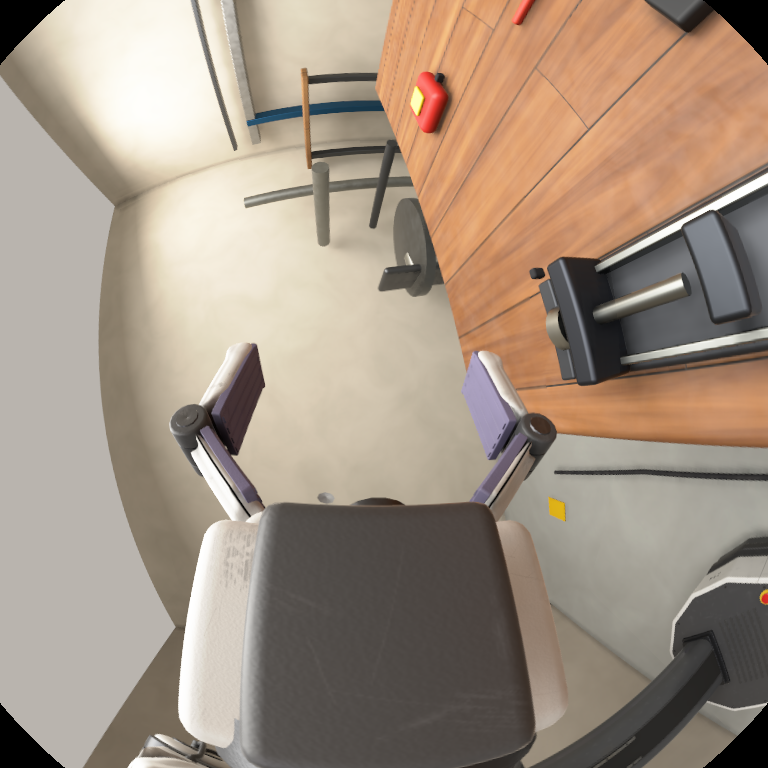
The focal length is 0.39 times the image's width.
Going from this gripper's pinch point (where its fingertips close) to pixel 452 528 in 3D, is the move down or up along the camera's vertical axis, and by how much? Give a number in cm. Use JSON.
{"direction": "down", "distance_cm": 2.6}

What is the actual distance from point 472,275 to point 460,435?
1714 millimetres

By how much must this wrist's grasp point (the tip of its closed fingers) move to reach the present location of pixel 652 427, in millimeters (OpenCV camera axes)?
(261, 49, 65)

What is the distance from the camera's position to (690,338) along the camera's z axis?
0.461 ft

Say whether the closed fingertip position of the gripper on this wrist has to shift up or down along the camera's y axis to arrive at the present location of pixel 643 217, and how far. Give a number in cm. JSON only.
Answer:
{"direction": "up", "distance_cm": 13.4}

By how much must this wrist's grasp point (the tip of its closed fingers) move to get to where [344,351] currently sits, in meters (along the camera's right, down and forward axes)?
(-0.255, -0.209, 1.853)

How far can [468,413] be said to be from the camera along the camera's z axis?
2.088 meters

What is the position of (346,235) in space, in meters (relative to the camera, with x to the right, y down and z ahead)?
(-0.280, -1.111, 2.054)

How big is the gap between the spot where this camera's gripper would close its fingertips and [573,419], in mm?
307

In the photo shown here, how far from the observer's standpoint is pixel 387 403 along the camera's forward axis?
2.006 meters

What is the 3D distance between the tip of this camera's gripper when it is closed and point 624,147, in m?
0.297

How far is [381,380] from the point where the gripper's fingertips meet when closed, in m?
1.876

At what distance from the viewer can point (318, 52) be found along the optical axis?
3.633 feet

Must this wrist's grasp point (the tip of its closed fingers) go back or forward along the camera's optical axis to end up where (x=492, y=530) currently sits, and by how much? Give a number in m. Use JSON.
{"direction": "back", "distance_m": 0.102}

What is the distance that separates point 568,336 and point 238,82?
2.419 m

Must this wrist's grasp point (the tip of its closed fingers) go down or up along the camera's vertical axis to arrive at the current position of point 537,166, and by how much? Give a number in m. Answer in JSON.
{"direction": "up", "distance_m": 0.250}

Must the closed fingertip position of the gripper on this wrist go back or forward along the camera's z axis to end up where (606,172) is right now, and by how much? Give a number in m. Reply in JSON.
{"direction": "forward", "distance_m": 0.040}

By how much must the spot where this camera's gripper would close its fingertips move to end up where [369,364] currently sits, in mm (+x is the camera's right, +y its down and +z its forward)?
(-88, -122, 1872)

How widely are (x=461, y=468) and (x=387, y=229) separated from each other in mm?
1869

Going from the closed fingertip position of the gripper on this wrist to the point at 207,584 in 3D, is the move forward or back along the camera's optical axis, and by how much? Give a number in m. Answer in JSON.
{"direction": "back", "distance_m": 0.096}
